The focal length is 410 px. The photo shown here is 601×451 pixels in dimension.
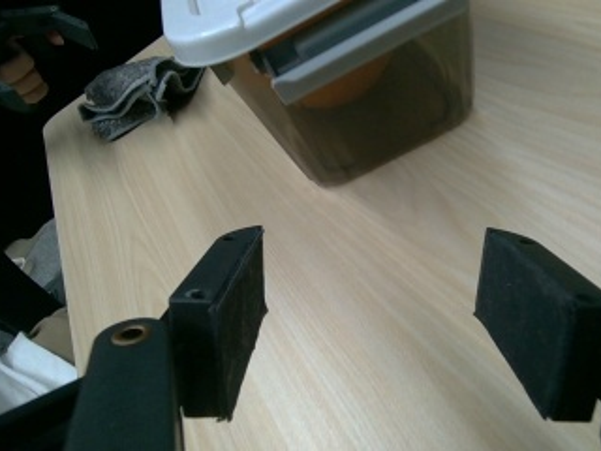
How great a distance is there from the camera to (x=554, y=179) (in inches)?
8.35

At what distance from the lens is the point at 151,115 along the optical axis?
461mm

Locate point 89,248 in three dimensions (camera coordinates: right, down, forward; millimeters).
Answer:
(-184, 21, 371)

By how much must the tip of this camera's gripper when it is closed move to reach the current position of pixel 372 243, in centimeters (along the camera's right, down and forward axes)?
(2.6, 0.4, 13.0)

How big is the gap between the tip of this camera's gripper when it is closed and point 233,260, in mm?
40

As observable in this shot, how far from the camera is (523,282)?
80 millimetres

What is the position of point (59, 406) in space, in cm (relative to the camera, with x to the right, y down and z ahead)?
(-3.6, 2.8, 6.4)

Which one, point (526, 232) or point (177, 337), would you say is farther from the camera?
point (526, 232)

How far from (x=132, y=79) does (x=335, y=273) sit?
293mm

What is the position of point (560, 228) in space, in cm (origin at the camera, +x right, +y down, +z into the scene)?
(13.1, 0.1, 19.6)

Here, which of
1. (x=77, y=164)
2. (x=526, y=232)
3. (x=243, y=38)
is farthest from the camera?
(x=77, y=164)

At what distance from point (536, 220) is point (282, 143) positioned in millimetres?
149

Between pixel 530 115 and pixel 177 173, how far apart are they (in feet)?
0.95

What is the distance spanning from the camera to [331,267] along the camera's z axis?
0.24 metres

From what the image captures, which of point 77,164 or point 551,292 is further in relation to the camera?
point 77,164

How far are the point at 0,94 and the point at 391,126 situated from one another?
1.078ft

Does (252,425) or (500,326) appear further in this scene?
(252,425)

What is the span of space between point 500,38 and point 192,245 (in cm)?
27.8

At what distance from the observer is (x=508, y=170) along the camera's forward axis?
0.749ft

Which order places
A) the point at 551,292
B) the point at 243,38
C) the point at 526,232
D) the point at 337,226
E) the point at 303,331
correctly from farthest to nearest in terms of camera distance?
the point at 337,226 > the point at 303,331 > the point at 526,232 > the point at 243,38 > the point at 551,292

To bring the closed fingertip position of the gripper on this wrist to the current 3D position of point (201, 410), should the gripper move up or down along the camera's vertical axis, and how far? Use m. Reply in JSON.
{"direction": "down", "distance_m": 0.027}

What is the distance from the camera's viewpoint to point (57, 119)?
0.59 meters

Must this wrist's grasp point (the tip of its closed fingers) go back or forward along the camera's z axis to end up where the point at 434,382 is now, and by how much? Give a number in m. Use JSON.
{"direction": "forward", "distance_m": 0.071}

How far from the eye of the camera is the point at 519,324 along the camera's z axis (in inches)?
3.18

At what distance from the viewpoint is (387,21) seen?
0.544ft

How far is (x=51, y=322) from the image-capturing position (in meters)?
0.44

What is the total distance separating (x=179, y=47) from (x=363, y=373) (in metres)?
0.17
